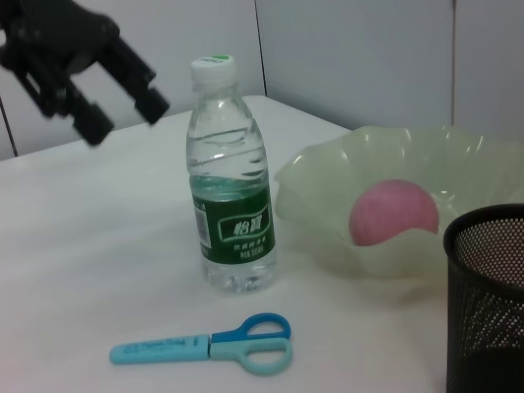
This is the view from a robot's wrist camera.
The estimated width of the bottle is 0.057 meters.
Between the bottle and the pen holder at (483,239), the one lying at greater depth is the bottle.
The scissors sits 0.397 meters from the camera.
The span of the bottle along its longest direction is 0.182 meters.
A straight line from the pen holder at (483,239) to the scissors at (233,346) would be 0.170 meters long.
